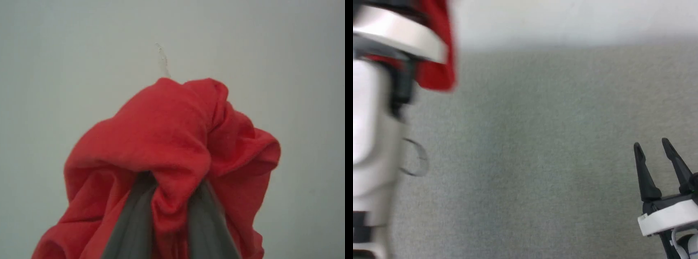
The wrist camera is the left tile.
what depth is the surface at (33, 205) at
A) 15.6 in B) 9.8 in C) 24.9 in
A) 15.6 in
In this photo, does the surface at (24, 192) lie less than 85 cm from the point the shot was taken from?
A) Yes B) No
A) Yes
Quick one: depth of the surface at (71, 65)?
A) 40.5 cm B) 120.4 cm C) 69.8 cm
A) 40.5 cm
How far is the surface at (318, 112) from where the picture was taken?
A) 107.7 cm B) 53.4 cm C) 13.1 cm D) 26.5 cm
B) 53.4 cm
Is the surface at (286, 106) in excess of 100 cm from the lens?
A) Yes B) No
B) No
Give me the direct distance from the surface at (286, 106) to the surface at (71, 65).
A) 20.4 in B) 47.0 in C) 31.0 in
A) 20.4 in
